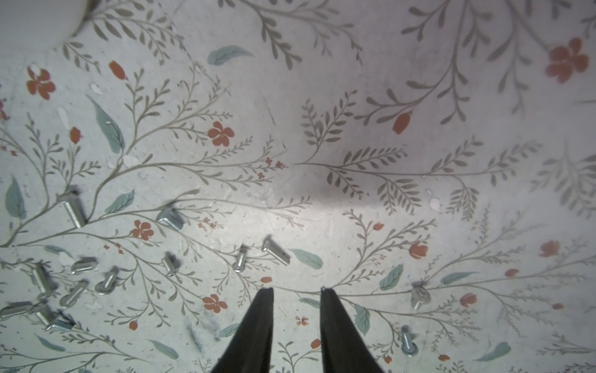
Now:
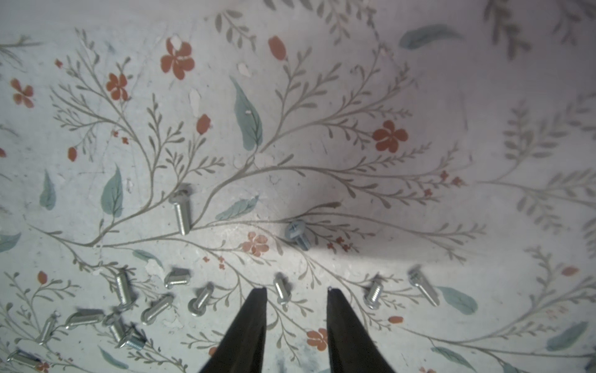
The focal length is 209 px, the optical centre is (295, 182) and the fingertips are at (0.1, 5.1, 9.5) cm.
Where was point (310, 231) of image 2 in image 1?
[182, 215]
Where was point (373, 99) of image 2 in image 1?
[201, 106]
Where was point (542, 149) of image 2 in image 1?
[332, 135]
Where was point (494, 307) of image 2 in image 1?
[334, 260]
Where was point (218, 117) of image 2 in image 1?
[85, 128]
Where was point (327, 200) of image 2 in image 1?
[188, 188]
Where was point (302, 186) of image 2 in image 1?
[166, 179]
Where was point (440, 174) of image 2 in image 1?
[265, 160]
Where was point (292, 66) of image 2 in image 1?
[132, 84]
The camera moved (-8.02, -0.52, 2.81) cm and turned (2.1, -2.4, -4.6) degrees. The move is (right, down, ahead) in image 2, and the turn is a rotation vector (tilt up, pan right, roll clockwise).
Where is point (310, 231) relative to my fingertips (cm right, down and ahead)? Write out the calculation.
In image 1: (182, 215)
Lens distortion: small
Corrected for the turn = (182, 215) rotated by (-2.1, 2.4, 4.6) degrees = (190, 213)
Shift in x = 190 - 310 = -120 px
Pixels from centre = 190 - 295 = -105 px
Depth = (focal length · move right - pixels from centre · move ahead) / shift = (209 · (-8.02) - (-105) · 2.81) / (-120) = (-1676.18 - (-295.05)) / (-120) = -1381.13 / (-120) = 11.5 cm
Right of the camera ≈ 0.9 cm
Down from the camera ≈ 2.5 cm
Offset = (right, down, depth) - fingertips = (0.9, 2.5, 11.5) - (0.1, 5.1, 9.5) = (0.8, -2.6, 2.0) cm
Between the fingers? no
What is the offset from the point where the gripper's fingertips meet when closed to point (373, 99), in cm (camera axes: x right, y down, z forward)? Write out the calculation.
In image 1: (201, 106)
Lens distortion: small
Corrected for the turn = (201, 106) rotated by (-2.1, 2.4, 4.6) degrees = (218, 109)
Shift in x = 218 - 373 = -155 px
Pixels from centre = 218 - 295 = -77 px
Depth = (focal length · move right - pixels from centre · move ahead) / shift = (209 · (-8.02) - (-77) · 2.81) / (-155) = (-1676.18 - (-216.37)) / (-155) = -1459.81 / (-155) = 9.4 cm
Right of the camera ≈ 3.5 cm
Down from the camera ≈ -3.5 cm
Offset = (right, down, depth) - fingertips = (3.5, -3.5, 9.4) - (0.1, 5.1, 9.5) = (3.4, -8.6, -0.1) cm
Between the fingers? no
